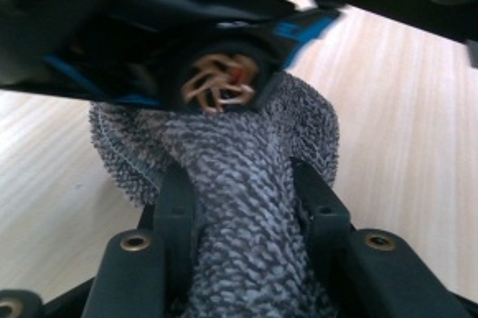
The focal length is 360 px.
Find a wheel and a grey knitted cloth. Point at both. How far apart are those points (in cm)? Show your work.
Wheel: at (218, 74), depth: about 7.8 cm
Grey knitted cloth: at (257, 313), depth: about 5.5 cm
Offset in the image plane: about 4.3 cm
Depth offset = 7.8 - 5.5 = 2.3 cm
Straight-line distance = sqrt(offset in the image plane^2 + depth offset^2) = sqrt(4.3^2 + 2.3^2) = 4.9 cm
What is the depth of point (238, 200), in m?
0.07
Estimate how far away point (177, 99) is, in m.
0.08
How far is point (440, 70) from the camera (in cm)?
28.7
